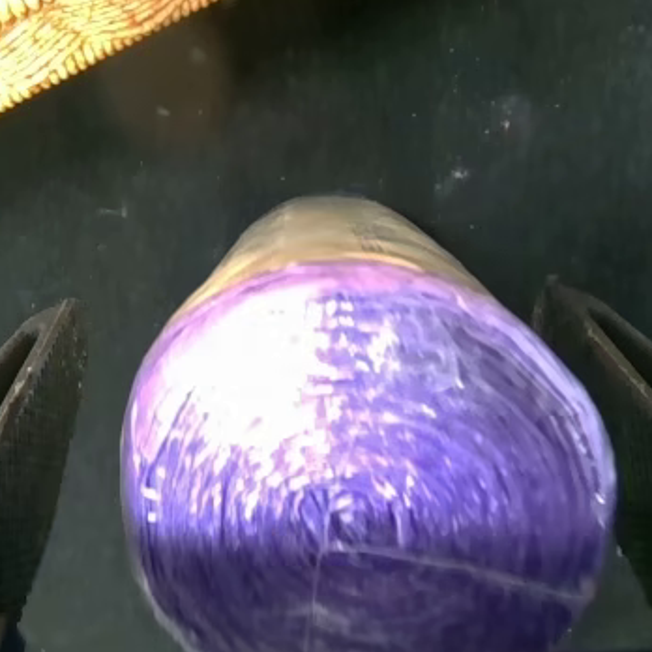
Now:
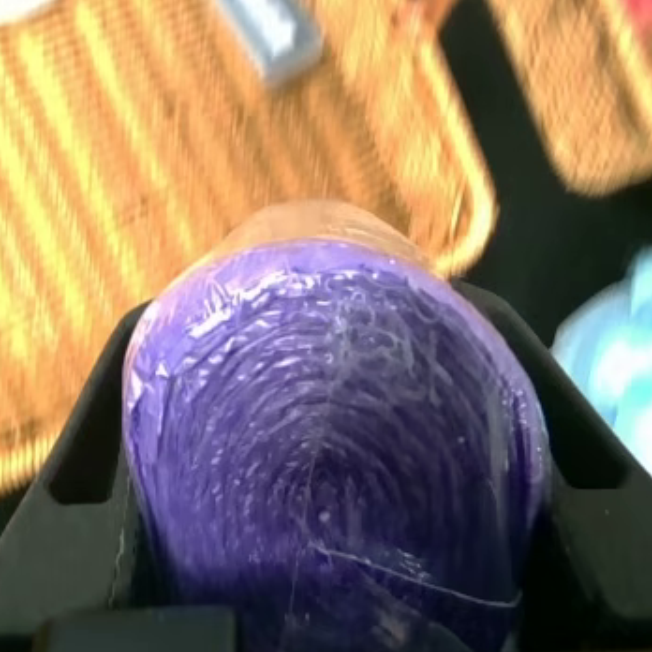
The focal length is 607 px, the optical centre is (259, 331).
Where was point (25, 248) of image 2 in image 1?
out of view
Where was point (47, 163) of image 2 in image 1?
out of view
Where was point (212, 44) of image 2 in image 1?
out of view
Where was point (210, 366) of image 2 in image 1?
moved
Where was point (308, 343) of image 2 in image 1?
moved
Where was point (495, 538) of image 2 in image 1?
on the gripper
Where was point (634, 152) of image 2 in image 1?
out of view
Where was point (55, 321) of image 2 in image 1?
out of view
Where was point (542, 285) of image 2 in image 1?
out of view
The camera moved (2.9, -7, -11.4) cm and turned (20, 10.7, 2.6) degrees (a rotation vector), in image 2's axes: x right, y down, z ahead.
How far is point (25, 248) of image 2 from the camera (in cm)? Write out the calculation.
In image 1: out of view, so can't triangulate
Depth by eye ≈ 27.4 cm
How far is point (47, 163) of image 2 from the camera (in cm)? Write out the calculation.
In image 1: out of view, so can't triangulate
Depth by eye ≈ 27.5 cm
